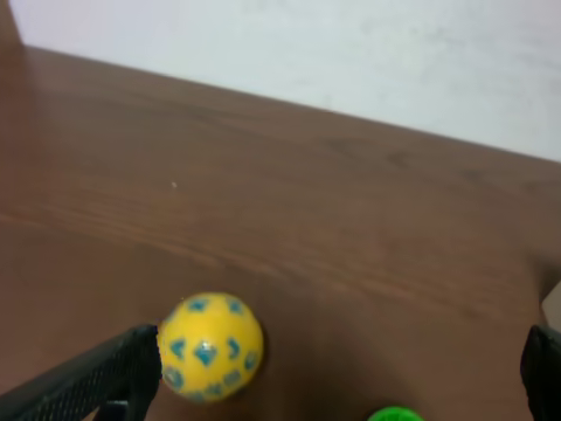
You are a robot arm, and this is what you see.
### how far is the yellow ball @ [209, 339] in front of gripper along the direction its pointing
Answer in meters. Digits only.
0.094

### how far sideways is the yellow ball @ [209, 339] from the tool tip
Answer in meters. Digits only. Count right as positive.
-0.073

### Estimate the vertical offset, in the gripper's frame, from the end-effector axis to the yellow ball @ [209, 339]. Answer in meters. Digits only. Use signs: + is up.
-0.092

